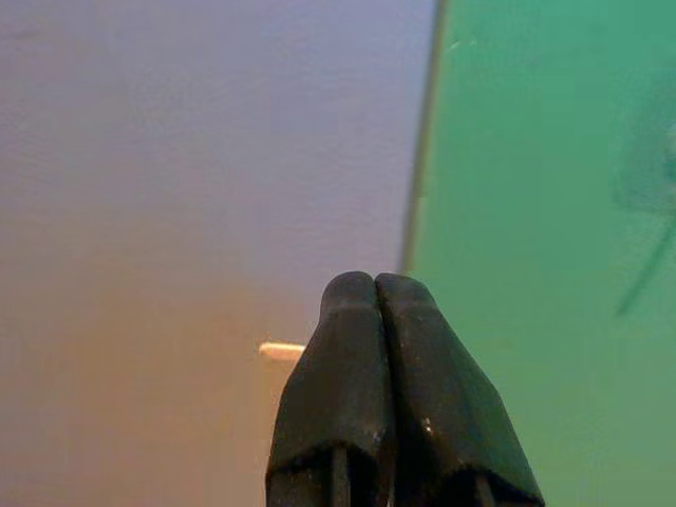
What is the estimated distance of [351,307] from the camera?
77 mm

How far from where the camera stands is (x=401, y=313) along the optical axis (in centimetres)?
7.5

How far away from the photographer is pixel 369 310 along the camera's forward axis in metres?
0.077

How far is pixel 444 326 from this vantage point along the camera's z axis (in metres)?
0.073

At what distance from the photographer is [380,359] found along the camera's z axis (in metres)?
0.067

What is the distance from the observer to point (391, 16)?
0.148 metres

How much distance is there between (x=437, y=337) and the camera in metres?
0.069

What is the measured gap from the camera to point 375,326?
7.3 centimetres

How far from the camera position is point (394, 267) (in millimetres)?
190
